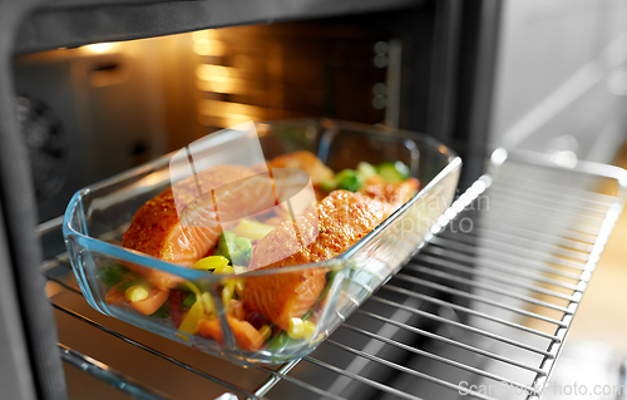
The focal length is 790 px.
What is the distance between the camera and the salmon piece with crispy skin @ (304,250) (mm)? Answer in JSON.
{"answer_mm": 492}
